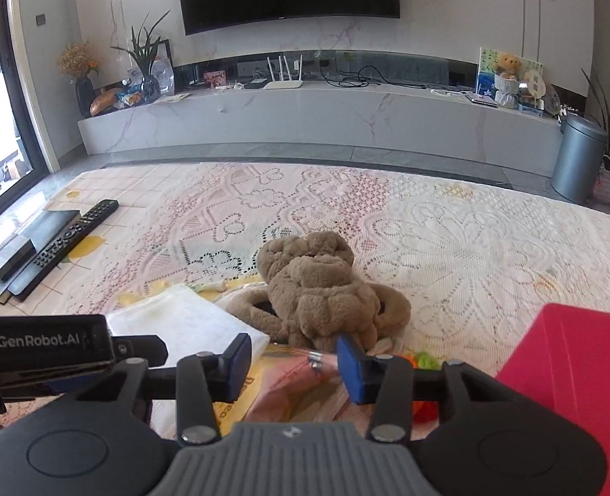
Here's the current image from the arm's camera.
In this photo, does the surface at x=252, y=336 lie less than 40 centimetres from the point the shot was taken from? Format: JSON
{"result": true}
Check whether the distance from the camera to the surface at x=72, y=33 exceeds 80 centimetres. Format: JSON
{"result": true}
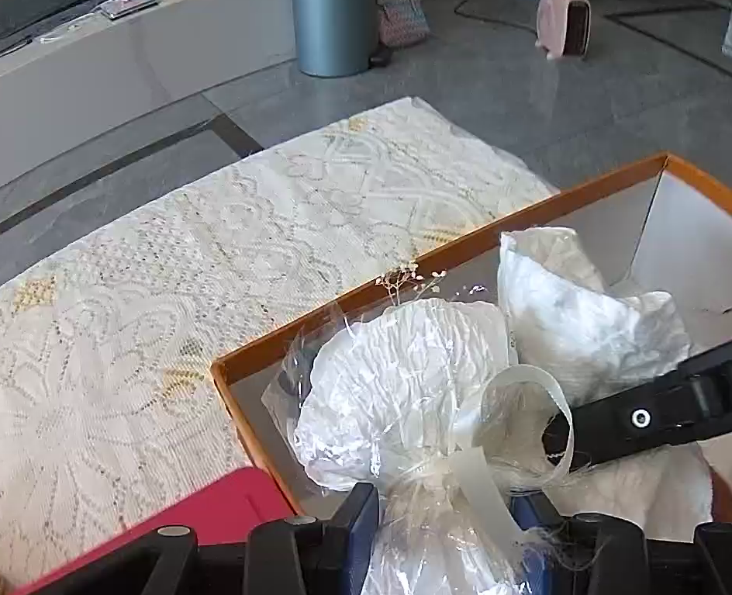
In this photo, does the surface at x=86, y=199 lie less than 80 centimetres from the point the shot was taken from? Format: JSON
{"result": false}
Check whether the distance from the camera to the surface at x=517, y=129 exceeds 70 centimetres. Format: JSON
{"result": true}
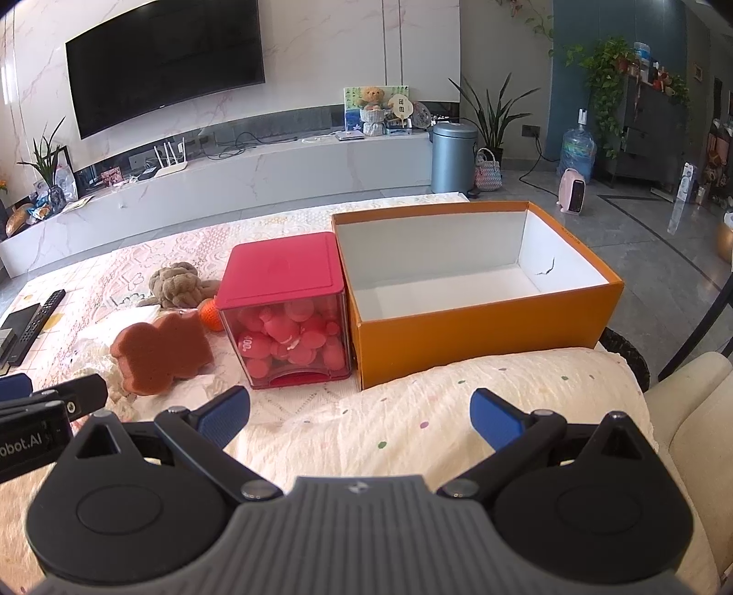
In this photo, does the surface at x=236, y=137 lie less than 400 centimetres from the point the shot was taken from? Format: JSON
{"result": true}
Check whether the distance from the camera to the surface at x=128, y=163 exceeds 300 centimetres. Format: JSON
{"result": false}
